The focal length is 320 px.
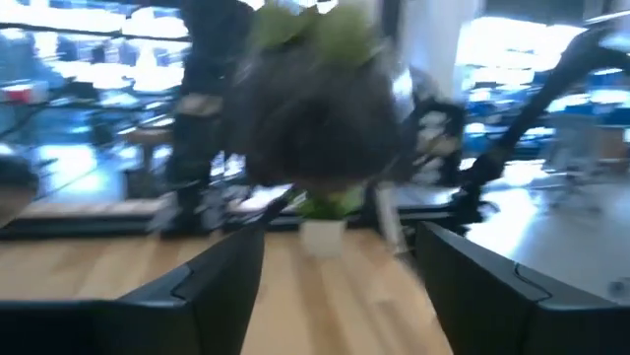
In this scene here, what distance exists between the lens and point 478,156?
67.5 centimetres

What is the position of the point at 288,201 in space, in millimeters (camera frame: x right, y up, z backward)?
(-55, -41, -623)

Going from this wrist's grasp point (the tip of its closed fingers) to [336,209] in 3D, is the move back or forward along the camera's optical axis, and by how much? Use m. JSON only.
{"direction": "forward", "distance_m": 0.397}

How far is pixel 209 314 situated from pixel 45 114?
4.361 metres

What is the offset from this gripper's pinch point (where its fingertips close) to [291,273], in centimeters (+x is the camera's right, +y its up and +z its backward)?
(-4.9, -12.2, -37.6)

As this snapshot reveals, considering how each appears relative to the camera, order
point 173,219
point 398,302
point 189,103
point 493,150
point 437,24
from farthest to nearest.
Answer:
point 437,24 > point 493,150 > point 173,219 > point 189,103 > point 398,302

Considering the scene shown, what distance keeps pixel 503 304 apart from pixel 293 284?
421 mm

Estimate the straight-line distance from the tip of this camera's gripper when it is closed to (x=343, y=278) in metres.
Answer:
0.394

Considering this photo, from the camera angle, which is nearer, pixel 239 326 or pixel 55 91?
pixel 239 326

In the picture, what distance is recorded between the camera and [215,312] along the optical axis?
6.5cm

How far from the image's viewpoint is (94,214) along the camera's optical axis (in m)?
0.620

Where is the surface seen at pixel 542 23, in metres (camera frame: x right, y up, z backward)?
(2.934, 2.043, -4.101)

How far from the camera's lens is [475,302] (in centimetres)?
7.4

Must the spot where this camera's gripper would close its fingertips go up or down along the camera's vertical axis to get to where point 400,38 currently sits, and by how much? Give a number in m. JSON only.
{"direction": "up", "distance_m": 0.270}

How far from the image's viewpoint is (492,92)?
4090 millimetres

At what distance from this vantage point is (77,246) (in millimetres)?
530

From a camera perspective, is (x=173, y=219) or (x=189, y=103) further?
(x=173, y=219)

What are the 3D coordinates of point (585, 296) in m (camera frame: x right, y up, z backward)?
(0.052, -0.022, -0.061)

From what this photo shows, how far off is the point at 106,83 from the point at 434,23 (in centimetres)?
373.2

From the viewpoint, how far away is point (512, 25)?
158.45 inches

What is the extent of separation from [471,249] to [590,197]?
14.566 ft

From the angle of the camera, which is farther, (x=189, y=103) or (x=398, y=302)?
(x=189, y=103)

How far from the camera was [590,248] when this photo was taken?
8.043ft

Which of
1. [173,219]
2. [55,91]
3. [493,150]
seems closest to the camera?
[173,219]

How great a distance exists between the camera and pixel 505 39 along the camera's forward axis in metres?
4.062

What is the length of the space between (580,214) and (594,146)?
2.454 ft

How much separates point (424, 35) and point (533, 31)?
4.892 feet
